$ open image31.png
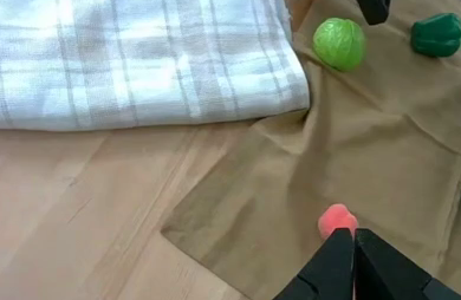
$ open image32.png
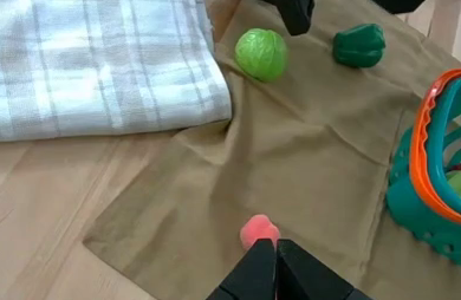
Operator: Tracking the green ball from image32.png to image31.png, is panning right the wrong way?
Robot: no
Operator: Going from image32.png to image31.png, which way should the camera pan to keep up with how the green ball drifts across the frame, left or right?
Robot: right
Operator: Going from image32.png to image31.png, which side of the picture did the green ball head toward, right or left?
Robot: right
